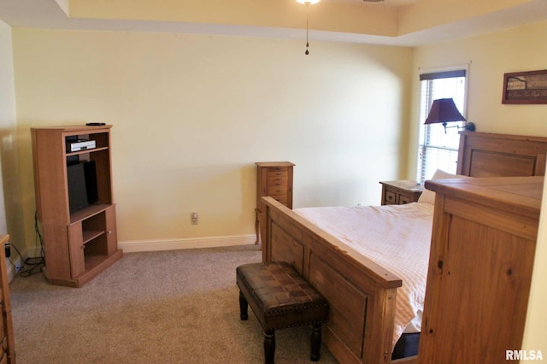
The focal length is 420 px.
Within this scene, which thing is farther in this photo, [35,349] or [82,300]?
[82,300]

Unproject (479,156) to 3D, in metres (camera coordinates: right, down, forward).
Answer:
(2.08, -0.25, 4.22)

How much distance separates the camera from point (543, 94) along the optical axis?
365 centimetres

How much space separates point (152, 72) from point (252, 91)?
1.11 metres

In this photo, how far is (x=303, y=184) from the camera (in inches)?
202

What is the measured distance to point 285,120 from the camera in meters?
4.93

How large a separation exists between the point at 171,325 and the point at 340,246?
1.47 m

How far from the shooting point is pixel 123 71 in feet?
14.5

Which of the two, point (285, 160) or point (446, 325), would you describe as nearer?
point (446, 325)

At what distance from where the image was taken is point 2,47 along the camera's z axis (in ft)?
12.6

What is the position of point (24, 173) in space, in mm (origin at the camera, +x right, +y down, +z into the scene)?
(-2538, -91, 4258)

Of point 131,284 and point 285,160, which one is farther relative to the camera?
point 285,160

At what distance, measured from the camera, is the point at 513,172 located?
385 centimetres

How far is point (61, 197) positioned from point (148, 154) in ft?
3.77

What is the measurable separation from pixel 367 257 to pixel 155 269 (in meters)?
2.48

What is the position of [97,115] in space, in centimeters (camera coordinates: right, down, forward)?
(-186, -70, 440)

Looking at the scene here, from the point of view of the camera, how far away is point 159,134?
4.58 metres

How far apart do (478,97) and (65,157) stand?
13.2 feet

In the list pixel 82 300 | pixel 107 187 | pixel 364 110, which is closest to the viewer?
pixel 82 300

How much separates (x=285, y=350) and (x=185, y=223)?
2.39 m

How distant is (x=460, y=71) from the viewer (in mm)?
4496

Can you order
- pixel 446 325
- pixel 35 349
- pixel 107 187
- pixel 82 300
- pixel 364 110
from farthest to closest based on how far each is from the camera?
1. pixel 364 110
2. pixel 107 187
3. pixel 82 300
4. pixel 35 349
5. pixel 446 325

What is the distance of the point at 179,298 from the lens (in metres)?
3.51
